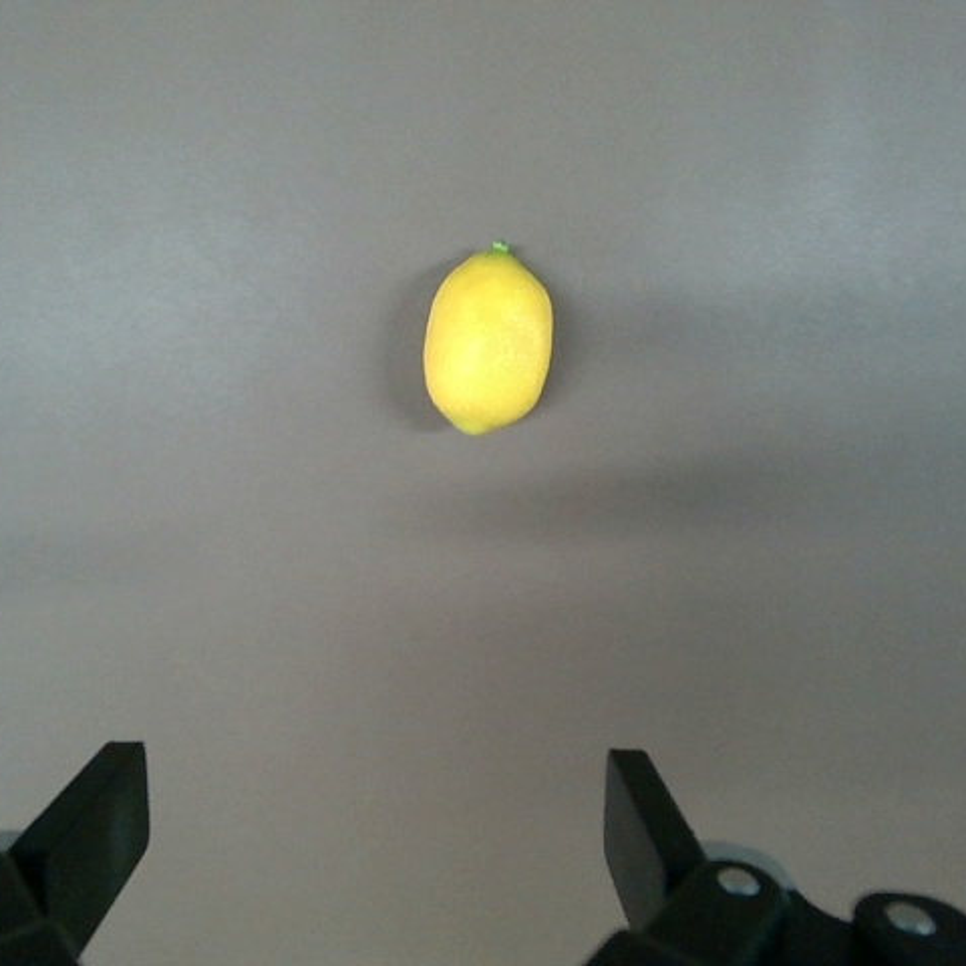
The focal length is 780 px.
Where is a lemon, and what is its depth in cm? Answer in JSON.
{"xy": [490, 327], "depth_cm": 36.6}
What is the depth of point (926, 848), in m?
0.497
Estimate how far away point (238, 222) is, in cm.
40.6
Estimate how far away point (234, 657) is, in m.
0.457
